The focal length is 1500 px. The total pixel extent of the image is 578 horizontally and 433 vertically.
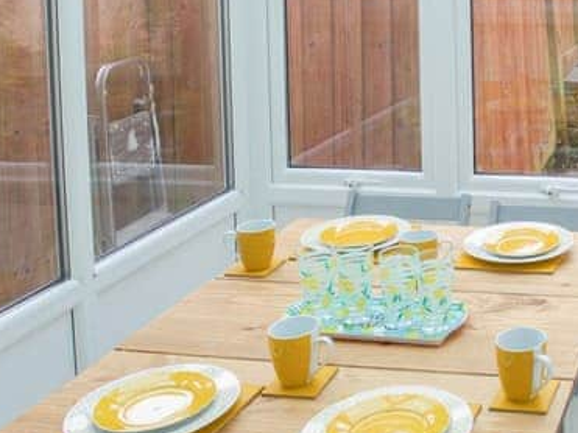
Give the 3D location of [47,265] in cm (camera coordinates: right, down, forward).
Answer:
(-64, 13, 402)

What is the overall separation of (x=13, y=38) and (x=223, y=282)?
2.94 feet

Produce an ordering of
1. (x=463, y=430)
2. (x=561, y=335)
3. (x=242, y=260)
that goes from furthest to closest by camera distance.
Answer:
(x=242, y=260)
(x=561, y=335)
(x=463, y=430)

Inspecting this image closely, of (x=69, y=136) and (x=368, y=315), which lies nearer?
(x=368, y=315)

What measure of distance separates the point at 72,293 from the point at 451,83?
1.60 meters

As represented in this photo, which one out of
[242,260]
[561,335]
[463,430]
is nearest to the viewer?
[463,430]

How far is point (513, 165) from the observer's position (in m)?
5.06

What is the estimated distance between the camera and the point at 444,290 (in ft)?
9.97

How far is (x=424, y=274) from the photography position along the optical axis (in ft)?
9.88

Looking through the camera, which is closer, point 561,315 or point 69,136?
point 561,315

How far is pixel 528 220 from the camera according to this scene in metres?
3.95

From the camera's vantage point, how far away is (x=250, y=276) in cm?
347

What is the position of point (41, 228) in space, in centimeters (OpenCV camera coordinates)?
(-65, 3, 399)

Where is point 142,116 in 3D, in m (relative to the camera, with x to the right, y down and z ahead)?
(-0.44, -0.30, 4.59)

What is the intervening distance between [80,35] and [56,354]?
0.85m

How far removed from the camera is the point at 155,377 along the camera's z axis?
2.75 meters

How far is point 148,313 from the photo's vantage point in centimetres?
454

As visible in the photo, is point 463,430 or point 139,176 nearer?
point 463,430

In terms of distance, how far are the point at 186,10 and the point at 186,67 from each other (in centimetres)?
18

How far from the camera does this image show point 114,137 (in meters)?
4.40

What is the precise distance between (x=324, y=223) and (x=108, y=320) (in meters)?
0.81

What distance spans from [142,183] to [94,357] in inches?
25.4

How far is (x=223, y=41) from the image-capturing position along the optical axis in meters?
5.11
